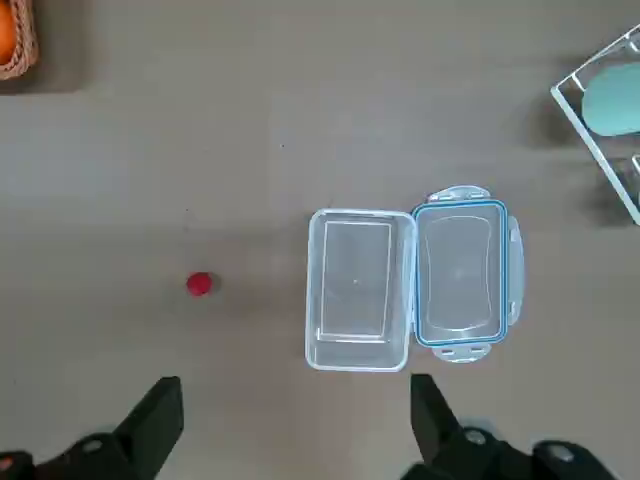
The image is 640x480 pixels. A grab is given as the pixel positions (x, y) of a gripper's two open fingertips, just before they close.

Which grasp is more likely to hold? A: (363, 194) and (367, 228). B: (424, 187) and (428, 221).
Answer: A

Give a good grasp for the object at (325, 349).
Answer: [[295, 282], [324, 283]]

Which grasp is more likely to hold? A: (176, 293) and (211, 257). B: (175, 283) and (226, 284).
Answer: B

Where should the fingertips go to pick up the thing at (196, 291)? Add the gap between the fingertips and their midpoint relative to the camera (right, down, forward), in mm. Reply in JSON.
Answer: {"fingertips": [[188, 268], [212, 297]], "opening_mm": 52, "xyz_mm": [-166, 57, 532]}

